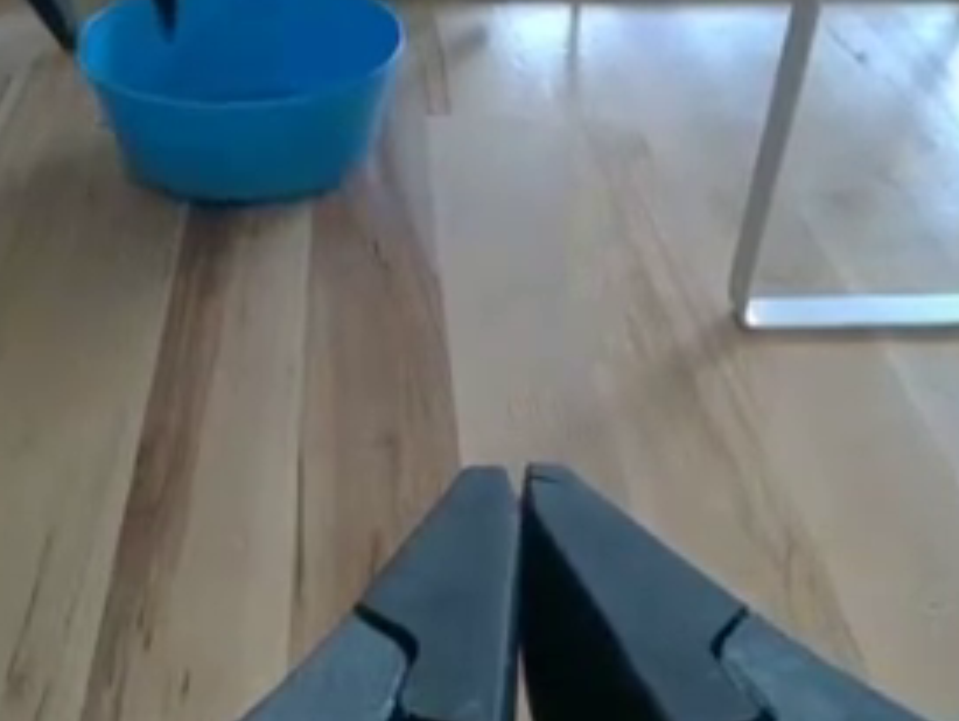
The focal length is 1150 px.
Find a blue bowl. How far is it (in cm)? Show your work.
Position in the image: (211, 120)
Edge pixels: (92, 87), (386, 87)
Apparent span = 386 - 92 = 294 px
Actual span ≈ 10.0 cm
Distance = focal length * actual span / apparent span = 1150 * 10.0 / 294 = 39.1 cm
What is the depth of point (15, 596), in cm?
27.0
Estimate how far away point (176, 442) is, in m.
0.313
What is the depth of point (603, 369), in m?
0.341
